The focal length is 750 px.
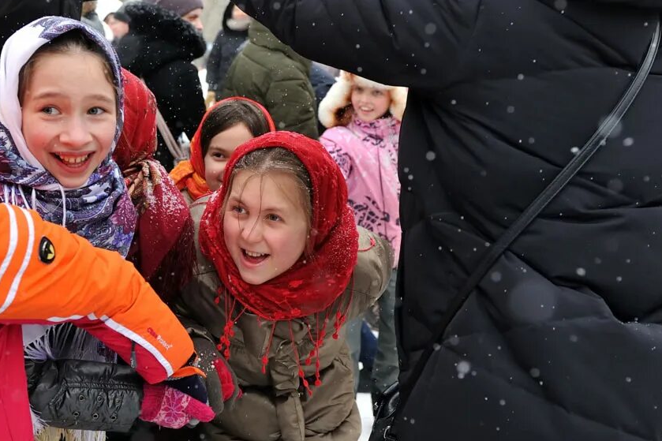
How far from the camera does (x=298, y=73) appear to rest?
4706mm

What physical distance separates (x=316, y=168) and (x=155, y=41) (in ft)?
8.38

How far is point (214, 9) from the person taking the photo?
2114 cm

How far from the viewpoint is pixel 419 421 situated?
149 cm

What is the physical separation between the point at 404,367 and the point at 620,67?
0.70m

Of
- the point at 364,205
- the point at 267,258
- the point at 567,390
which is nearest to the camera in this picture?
the point at 567,390

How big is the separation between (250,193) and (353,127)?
7.57ft

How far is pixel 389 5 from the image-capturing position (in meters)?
1.35

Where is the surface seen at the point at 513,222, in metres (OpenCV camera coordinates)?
(0.33, 0.01, 1.41)

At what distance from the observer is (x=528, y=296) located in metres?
1.39

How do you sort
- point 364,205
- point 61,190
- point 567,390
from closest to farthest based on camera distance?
point 567,390 → point 61,190 → point 364,205

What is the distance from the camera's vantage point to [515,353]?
1412 millimetres

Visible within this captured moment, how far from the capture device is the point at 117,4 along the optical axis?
17.7 meters

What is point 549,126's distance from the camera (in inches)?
55.0

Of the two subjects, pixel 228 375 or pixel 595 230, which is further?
pixel 228 375

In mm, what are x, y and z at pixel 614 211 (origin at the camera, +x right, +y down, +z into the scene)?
(503, -16, 1420)

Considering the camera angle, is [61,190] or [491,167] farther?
[61,190]

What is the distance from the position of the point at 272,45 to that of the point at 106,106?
3026 mm

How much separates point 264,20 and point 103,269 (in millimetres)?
585

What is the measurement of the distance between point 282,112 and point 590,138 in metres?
3.37

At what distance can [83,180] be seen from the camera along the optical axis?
1.75m

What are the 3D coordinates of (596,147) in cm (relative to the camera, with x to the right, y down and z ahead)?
(46, -13, 140)

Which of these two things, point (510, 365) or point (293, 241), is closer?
point (510, 365)
